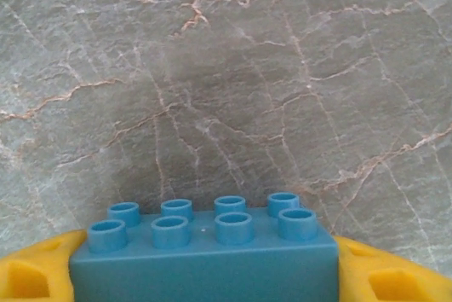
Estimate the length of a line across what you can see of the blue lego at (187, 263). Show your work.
Physical size ≈ 5.9 cm
Opposite edges: (70, 271), (337, 254)
Size in pixels = √((337 − 70)² + (271 − 254)²) = 268 px
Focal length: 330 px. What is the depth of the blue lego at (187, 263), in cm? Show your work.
Distance = focal length × physical size ÷ size in pixels = 330 × 5.9 ÷ 268 = 7.3 cm
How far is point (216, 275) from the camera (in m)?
0.074
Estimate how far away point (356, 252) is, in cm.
8.0
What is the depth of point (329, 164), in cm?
10.7
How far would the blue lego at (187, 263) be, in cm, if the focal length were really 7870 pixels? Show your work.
Distance = focal length × physical size ÷ size in pixels = 7870 × 5.9 ÷ 268 = 173.3 cm
